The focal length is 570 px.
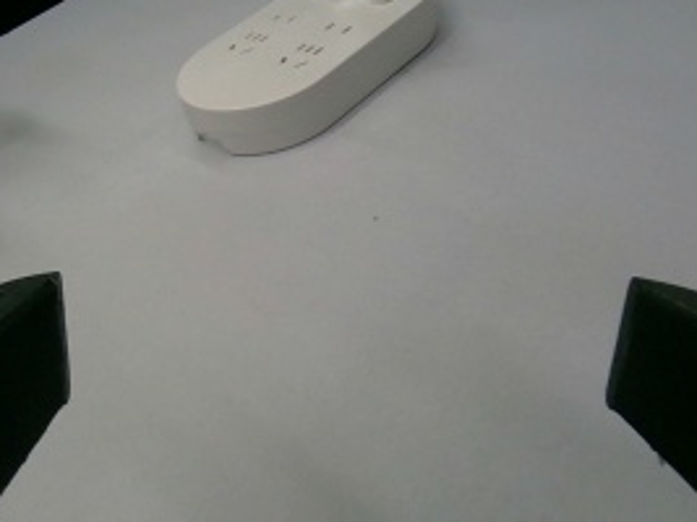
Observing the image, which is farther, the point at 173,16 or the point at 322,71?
the point at 173,16

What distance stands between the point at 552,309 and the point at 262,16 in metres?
0.25

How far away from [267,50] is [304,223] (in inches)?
4.69

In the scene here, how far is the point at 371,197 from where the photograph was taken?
26.4 centimetres

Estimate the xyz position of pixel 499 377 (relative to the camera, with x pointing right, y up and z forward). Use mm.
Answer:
(49, -38, 194)

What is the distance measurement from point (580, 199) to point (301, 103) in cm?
13.6

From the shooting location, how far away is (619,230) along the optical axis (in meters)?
0.23

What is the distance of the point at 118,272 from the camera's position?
259 mm

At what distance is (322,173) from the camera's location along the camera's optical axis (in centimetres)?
28.1

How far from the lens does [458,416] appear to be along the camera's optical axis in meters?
0.19

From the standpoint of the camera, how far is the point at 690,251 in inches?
8.43

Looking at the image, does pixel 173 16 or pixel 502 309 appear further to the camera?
pixel 173 16

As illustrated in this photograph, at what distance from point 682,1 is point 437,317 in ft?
0.81

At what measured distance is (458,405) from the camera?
189 mm

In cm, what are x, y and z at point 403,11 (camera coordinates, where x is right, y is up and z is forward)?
(3.0, 13.8, 31.6)

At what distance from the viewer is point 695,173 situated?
23.9cm

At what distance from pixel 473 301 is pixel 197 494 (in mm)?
118

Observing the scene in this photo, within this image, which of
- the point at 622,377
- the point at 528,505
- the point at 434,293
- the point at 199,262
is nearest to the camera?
the point at 622,377

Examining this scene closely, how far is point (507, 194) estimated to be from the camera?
24.9 centimetres

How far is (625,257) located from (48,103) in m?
0.39

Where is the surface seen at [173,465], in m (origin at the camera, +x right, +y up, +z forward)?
(-0.060, -0.070, 0.189)

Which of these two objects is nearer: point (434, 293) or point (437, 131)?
point (434, 293)

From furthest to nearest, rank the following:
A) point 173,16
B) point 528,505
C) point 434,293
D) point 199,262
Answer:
1. point 173,16
2. point 199,262
3. point 434,293
4. point 528,505
